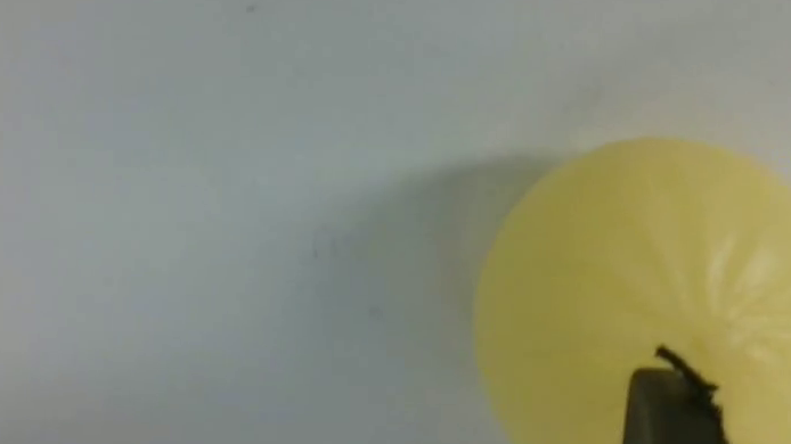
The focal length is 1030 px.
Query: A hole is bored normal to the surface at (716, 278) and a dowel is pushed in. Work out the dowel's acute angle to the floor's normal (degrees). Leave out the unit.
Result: 24
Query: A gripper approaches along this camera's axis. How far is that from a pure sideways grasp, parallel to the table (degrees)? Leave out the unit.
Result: 82
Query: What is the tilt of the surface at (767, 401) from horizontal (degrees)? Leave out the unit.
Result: 19
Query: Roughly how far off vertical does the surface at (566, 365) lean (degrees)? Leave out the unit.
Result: 58
